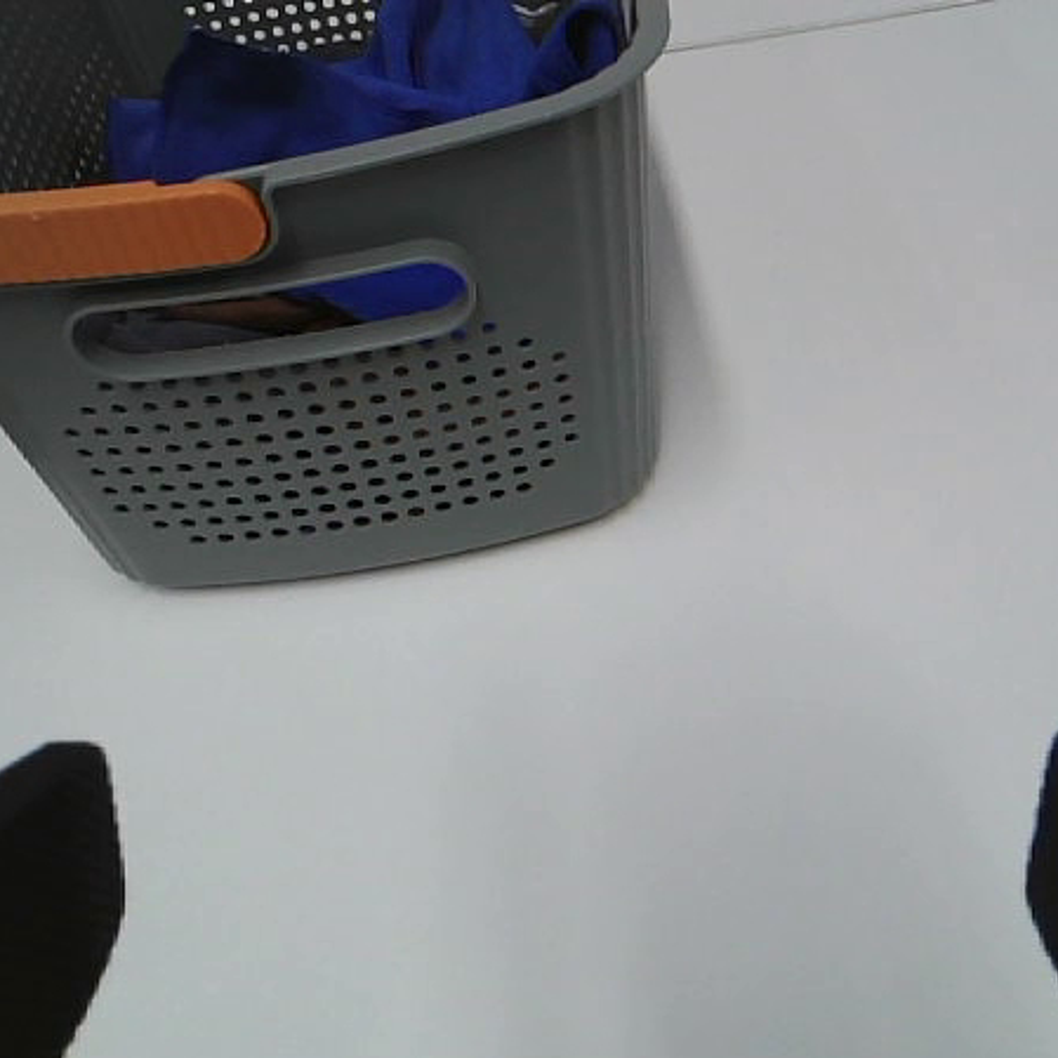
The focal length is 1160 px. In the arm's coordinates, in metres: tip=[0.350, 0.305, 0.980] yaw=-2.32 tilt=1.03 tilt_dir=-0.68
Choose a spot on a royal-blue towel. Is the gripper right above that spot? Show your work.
Royal-blue towel: at (335, 83)
Going straight down, the gripper lands: below the image
Gap right in the image ≈ -0.113 m
Gap up in the image ≈ 0.396 m
Image right, in the arm's axes = (cos(yaw), sin(yaw)) = (cos(-2.32), sin(-2.32)) = (-0.681, -0.732)
Image up, in the arm's axes = (-sin(yaw), cos(yaw)) = (0.732, -0.681)
Move = gap right × image right + gap up × image up = -0.113 × (-0.681, -0.732) + 0.396 × (0.732, -0.681) = (0.367, -0.187) m
New position = tip + move = (0.350, 0.305) + (0.367, -0.187) = (0.717, 0.118) m
Distance to move = √(0.367² + (-0.187)²) = 0.412 m
Lined up (within 0.02 m)? 0.412 ≥ 0.02, so no
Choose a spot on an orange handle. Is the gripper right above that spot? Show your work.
Orange handle: at (50, 229)
Going straight down, the gripper lands: below the image
Gap right in the image ≈ -0.146 m
Gap up in the image ≈ 0.203 m
Image right, in the arm's axes = (cos(yaw), sin(yaw)) = (cos(-2.32), sin(-2.32)) = (-0.681, -0.732)
Image up, in the arm's axes = (-sin(yaw), cos(yaw)) = (0.732, -0.681)
Move = gap right × image right + gap up × image up = -0.146 × (-0.681, -0.732) + 0.203 × (0.732, -0.681) = (0.248, -0.031) m
New position = tip + move = (0.350, 0.305) + (0.248, -0.031) = (0.598, 0.274) m
Distance to move = √(0.248² + (-0.031)²) = 0.250 m
Lined up (within 0.02 m)? 0.250 ≥ 0.02, so no
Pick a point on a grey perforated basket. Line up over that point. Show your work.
Grey perforated basket: at (368, 434)
Going straight down, the gripper lands: below the image
Gap right in the image ≈ -0.086 m
Gap up in the image ≈ 0.217 m
Image right, in the arm's axes = (cos(yaw), sin(yaw)) = (cos(-2.32), sin(-2.32)) = (-0.681, -0.732)
Image up, in the arm's axes = (-sin(yaw), cos(yaw)) = (0.732, -0.681)
Move = gap right × image right + gap up × image up = -0.086 × (-0.681, -0.732) + 0.217 × (0.732, -0.681) = (0.217, -0.085) m
New position = tip + move = (0.350, 0.305) + (0.217, -0.085) = (0.567, 0.220) m
Distance to move = √(0.217² + (-0.085)²) = 0.233 m
Lined up before the move (within 0.02 m)? 0.233 ≥ 0.02, so no
